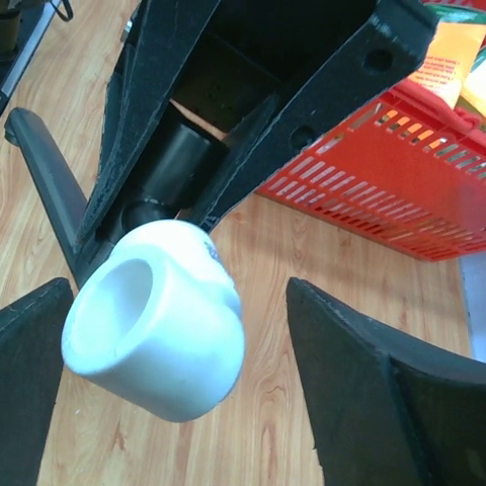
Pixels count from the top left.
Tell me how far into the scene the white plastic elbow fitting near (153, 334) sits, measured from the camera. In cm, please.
Estimated at 10.2cm.
